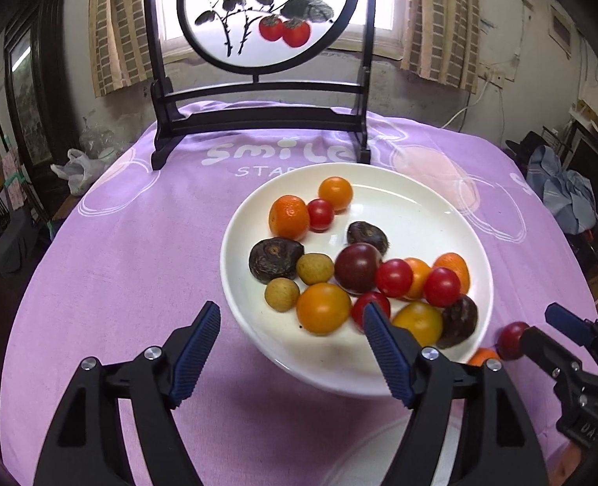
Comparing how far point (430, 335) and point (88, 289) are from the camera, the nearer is point (430, 335).
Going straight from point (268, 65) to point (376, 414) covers 16.8 inches.
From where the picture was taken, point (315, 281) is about 7.0 inches away.
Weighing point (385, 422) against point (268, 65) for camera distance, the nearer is point (385, 422).
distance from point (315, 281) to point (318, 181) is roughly 5.5 inches
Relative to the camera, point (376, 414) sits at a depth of 5.4 inches.
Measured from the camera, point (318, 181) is 10.8 inches away.
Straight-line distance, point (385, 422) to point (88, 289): 12.1 inches.
